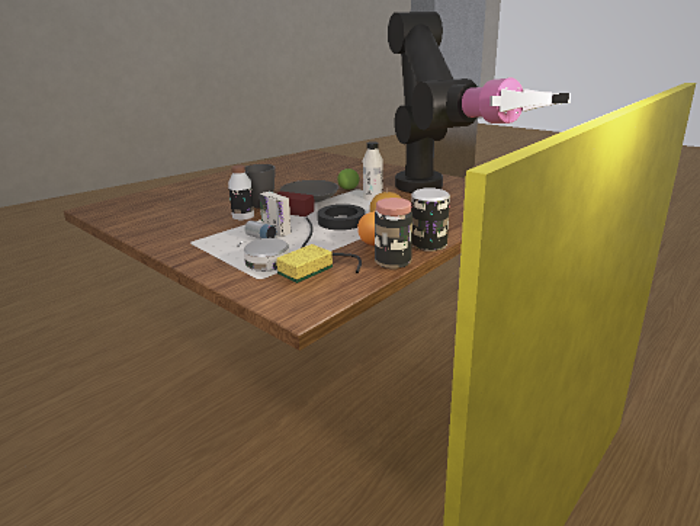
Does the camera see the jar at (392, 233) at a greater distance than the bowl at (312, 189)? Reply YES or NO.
NO
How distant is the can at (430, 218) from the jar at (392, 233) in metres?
0.11
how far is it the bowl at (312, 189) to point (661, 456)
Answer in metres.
1.13
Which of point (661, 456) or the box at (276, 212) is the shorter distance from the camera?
box at (276, 212)
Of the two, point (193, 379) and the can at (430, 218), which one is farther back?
point (193, 379)
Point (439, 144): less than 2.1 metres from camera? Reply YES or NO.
NO
